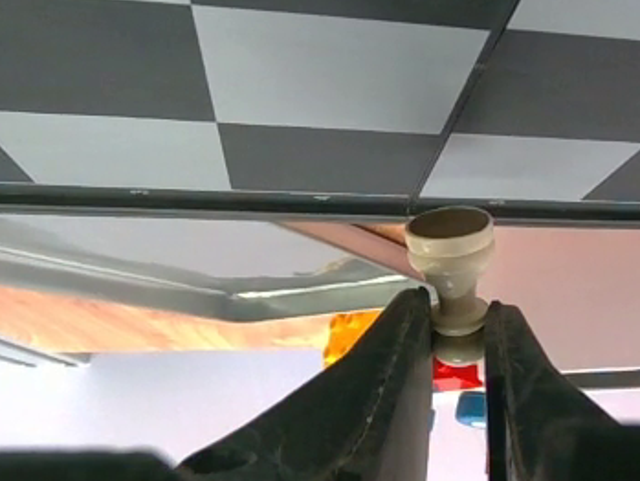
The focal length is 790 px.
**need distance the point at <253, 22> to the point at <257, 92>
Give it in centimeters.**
2.1 centimeters

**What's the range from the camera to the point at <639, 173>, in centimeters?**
14.6 centimeters

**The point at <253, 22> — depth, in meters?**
0.098 meters

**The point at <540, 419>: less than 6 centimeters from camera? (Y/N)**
N

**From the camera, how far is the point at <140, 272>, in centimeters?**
33.6 centimeters

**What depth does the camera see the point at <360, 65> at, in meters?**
0.107 meters

